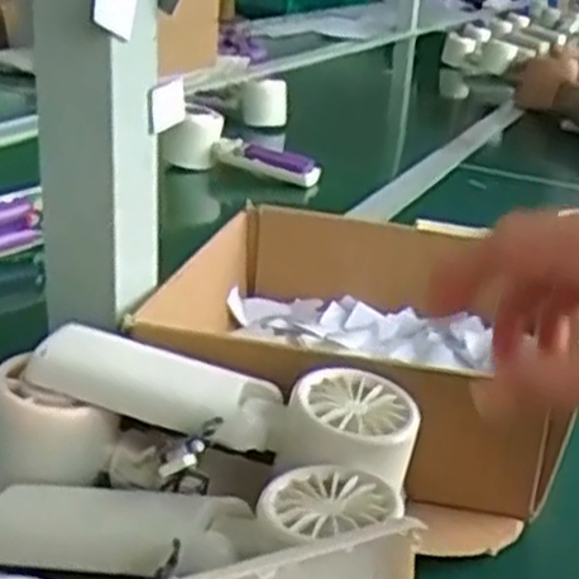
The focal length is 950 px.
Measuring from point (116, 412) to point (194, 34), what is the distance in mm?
1214

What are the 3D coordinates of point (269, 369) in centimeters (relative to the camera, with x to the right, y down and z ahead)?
(-0.9, 3.6, 42.5)

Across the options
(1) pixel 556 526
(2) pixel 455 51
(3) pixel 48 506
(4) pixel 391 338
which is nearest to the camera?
(3) pixel 48 506

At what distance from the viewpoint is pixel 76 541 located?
0.37m

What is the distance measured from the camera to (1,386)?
416mm

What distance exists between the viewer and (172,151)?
0.99 m

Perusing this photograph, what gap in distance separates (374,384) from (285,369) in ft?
0.14

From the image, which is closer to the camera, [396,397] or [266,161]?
[396,397]

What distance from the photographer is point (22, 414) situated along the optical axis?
40.7cm

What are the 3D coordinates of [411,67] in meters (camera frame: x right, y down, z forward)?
(0.287, -0.518, 2.229)

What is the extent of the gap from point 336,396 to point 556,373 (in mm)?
117

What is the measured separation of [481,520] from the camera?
1.409 feet

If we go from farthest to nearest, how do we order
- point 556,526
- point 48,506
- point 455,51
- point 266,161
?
1. point 455,51
2. point 266,161
3. point 556,526
4. point 48,506

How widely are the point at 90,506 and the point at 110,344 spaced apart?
0.08m

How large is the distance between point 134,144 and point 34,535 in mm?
186

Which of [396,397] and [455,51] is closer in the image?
[396,397]

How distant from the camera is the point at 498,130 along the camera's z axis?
1.42 m

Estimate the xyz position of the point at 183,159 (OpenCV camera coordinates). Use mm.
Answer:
(-108, -133, 998)

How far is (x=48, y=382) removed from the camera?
0.41 meters

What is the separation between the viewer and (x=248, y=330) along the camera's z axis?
0.59m

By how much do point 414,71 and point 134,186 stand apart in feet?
6.14

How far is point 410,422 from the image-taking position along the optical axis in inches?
15.33

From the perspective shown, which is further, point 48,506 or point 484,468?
point 484,468
